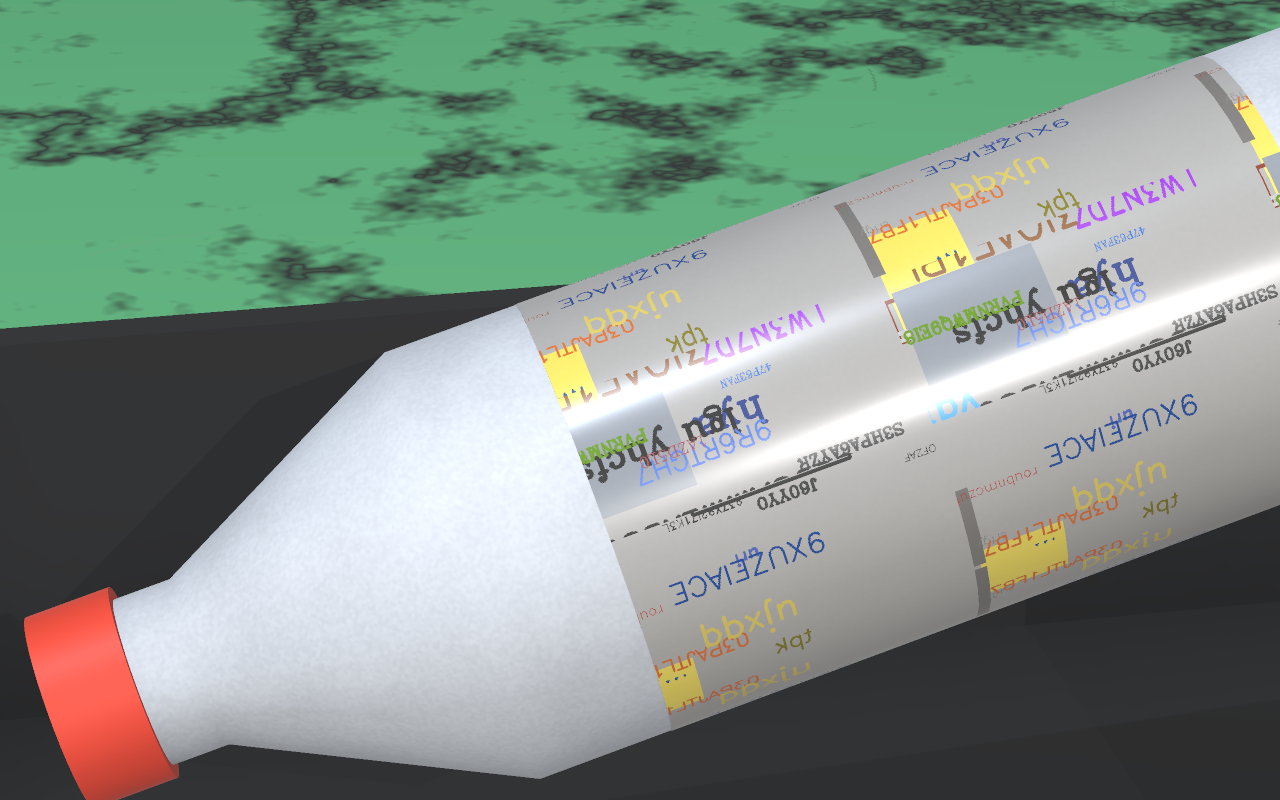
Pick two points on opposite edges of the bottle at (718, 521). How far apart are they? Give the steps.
Physical size ≈ 6.6 cm
Edges: (625, 265), (780, 689)
Size in pixels = √((780 - 625)² + (689 - 265)²) = 451 px
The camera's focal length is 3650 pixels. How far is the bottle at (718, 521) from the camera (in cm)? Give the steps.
Depth = focal length × physical size / size in pixels = 3650 × 6.6 / 451 = 53.4 cm
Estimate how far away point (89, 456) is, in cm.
64.0
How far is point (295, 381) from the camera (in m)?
0.642
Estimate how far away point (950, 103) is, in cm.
98.8
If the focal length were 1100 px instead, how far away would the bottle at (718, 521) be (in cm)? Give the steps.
Depth = focal length × physical size / size in pixels = 1100 × 6.6 / 451 = 16.1 cm
